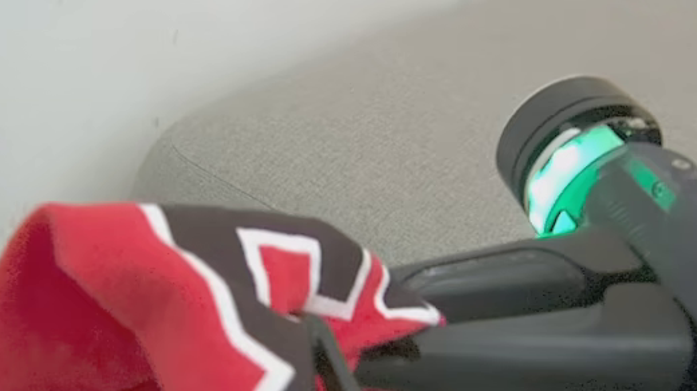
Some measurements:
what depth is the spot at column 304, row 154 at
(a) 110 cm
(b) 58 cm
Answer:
(b) 58 cm
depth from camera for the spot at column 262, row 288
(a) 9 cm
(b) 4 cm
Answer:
(a) 9 cm
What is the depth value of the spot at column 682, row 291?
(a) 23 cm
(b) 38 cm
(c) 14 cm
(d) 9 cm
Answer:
(c) 14 cm
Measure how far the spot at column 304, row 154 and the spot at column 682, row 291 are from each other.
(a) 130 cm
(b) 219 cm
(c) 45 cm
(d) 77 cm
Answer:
(c) 45 cm
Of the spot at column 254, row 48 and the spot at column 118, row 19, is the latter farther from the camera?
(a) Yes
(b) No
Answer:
(b) No
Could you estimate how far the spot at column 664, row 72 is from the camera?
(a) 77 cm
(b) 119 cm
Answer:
(a) 77 cm
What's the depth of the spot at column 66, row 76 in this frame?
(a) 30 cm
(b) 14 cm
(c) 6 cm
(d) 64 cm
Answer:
(d) 64 cm
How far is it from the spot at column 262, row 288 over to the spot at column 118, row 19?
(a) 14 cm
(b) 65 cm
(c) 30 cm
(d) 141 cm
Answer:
(b) 65 cm
